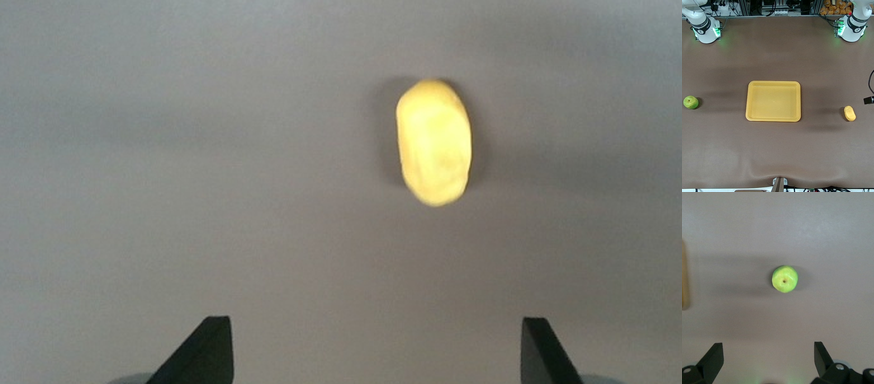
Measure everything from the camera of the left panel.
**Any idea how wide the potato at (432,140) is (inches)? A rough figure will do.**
roughly 2 in

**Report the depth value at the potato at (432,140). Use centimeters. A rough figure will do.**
Somewhere near 34 cm.

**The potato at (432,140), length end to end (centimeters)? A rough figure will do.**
9 cm end to end.

